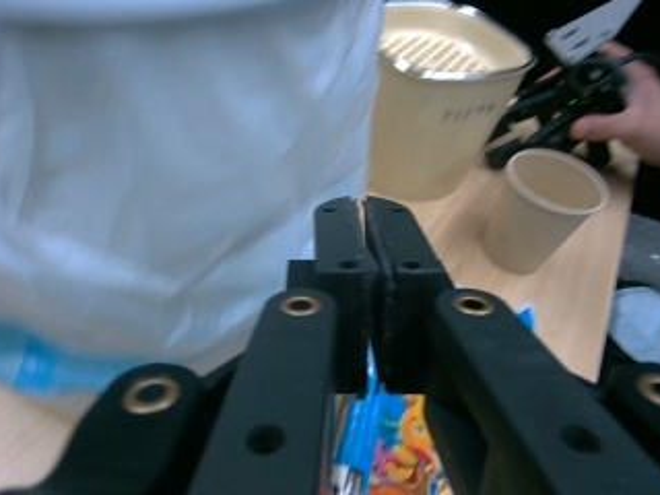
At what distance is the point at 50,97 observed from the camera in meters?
0.088

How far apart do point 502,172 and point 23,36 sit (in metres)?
0.469

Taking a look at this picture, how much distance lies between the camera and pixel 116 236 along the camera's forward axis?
0.109 metres

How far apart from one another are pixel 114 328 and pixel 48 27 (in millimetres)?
75

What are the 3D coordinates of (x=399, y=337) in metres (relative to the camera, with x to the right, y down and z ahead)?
(0.013, 0.017, 0.087)

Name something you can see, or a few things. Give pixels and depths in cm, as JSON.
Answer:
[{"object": "perforated canister", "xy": [444, 97], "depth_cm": 34.2}]

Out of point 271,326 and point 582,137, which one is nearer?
point 271,326

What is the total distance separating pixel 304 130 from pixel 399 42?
34.9 centimetres

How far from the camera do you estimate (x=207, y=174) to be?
10.8 cm

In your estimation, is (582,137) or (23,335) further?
(582,137)

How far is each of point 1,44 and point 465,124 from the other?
340mm

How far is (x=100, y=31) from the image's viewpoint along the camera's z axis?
0.081 meters

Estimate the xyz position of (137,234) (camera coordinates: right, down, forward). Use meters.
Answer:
(-0.048, -0.003, 0.111)

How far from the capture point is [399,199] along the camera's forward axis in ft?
1.397

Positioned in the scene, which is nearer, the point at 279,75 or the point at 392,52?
the point at 279,75

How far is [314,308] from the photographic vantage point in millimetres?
77

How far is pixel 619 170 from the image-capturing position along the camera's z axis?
510 mm

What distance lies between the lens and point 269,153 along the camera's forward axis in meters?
0.115
